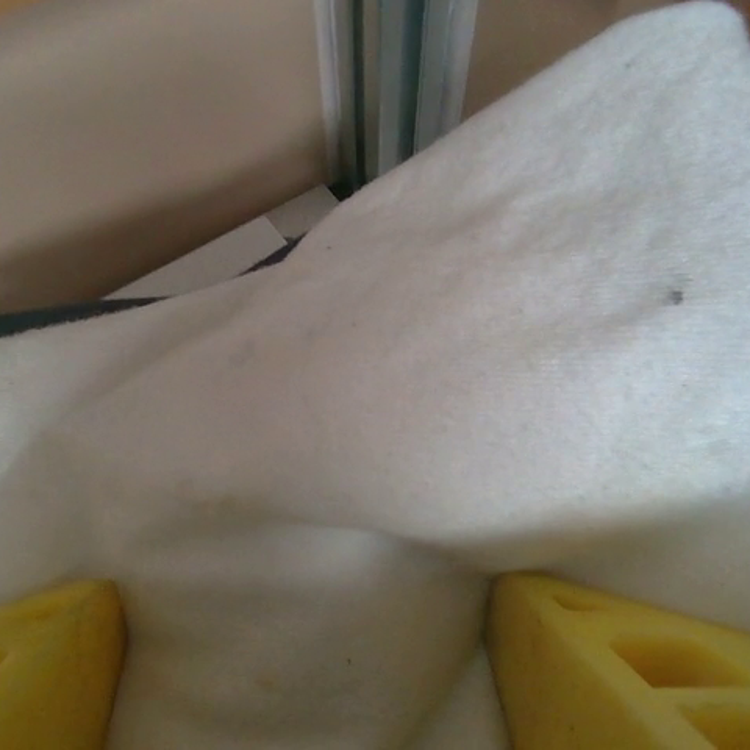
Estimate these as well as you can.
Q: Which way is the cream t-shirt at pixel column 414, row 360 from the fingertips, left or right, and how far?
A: The lateral offset of the cream t-shirt at pixel column 414, row 360 from the gripper fingertips is 1.6 cm right.
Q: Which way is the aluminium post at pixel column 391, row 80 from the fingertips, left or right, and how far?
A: The lateral offset of the aluminium post at pixel column 391, row 80 from the gripper fingertips is 3.5 cm right.
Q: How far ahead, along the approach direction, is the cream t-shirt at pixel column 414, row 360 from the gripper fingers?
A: Along where the gripper points, the separation between its tips and the cream t-shirt at pixel column 414, row 360 is 1.4 cm.
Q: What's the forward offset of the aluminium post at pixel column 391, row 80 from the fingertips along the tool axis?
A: In the pointing direction, the distance still to close between the jaws and the aluminium post at pixel column 391, row 80 is 18.5 cm.
